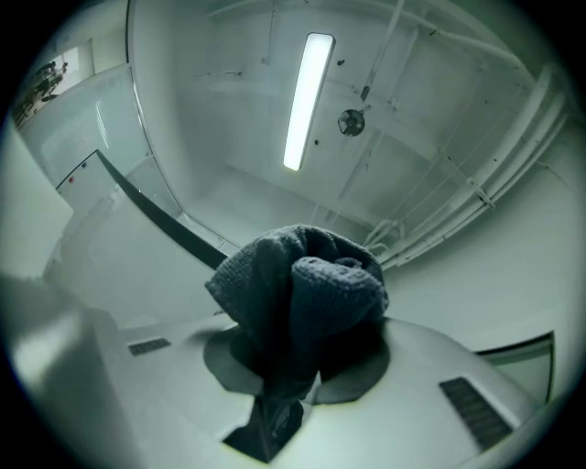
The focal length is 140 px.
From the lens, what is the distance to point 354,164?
5.855 feet

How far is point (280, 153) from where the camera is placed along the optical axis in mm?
2152

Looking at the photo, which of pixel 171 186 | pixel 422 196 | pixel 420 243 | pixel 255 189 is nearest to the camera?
pixel 420 243

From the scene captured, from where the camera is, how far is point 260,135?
6.568 feet

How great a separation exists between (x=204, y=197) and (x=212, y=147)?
1.03m

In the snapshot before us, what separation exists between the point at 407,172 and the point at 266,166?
2.34 meters

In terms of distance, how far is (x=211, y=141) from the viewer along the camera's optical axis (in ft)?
6.92

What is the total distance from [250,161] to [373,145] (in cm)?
220.3

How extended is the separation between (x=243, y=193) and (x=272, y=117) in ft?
5.02

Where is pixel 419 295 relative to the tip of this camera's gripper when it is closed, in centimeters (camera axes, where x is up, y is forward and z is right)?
(-62.5, 105.5, 136.8)

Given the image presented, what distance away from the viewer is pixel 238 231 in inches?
91.87

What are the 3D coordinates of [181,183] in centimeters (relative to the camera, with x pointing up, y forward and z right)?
(92.0, 200.1, -209.2)

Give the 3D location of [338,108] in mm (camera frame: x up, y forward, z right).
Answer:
(1549, 1318, 507)

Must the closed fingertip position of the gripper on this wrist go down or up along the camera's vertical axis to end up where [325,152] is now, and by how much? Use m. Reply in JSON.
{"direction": "up", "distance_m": 1.263}

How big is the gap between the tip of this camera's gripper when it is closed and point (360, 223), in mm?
2736

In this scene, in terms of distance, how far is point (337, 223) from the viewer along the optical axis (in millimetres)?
2547

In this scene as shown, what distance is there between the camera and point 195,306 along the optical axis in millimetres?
1582

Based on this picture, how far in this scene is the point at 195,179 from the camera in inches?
88.41

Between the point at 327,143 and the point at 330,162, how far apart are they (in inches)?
11.62

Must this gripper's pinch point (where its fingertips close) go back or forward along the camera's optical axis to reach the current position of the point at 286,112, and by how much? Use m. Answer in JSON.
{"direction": "forward", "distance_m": 1.476}

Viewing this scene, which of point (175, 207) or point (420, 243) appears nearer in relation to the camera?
point (420, 243)

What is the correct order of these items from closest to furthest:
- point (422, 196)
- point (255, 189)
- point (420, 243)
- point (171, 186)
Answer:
point (420, 243) < point (422, 196) < point (171, 186) < point (255, 189)

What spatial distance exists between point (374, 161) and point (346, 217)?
3.852 feet

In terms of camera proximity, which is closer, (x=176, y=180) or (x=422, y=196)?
(x=422, y=196)

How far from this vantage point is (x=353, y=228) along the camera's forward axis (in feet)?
8.29

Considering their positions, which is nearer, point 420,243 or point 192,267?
point 420,243

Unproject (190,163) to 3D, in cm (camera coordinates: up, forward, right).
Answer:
(127.7, 197.3, -191.3)
